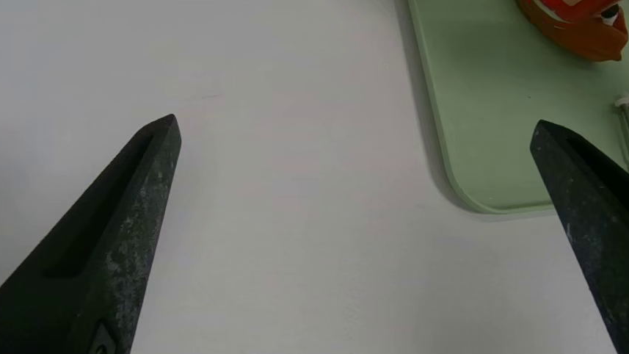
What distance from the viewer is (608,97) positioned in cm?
37.0

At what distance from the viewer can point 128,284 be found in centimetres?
8.9

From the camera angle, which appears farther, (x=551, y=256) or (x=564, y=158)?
(x=551, y=256)

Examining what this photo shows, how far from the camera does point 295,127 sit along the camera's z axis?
11.88 inches

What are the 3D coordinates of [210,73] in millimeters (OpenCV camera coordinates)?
(-66, -66, 298)

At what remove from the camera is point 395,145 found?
0.315 m

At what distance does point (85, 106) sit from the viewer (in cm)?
27.4

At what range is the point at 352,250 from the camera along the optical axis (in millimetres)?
288

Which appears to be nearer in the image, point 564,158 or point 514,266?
point 564,158

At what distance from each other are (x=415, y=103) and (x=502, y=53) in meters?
0.090

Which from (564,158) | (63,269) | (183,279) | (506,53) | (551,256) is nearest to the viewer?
(63,269)

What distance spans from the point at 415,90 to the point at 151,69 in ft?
0.580

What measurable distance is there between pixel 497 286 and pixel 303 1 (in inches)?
9.13

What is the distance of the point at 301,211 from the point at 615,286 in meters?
0.206

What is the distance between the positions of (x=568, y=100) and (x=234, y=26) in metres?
0.258

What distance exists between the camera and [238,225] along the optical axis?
10.87 inches

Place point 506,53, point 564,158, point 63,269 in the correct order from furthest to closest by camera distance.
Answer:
point 506,53 → point 564,158 → point 63,269

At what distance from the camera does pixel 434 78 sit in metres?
0.334

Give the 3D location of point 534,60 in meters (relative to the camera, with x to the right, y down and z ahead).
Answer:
(0.172, -0.091, 0.363)

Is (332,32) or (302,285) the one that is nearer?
(302,285)

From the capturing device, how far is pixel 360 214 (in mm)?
296

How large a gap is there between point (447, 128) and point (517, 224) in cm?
8.0

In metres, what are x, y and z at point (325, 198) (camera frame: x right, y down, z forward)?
(0.007, 0.013, 0.293)
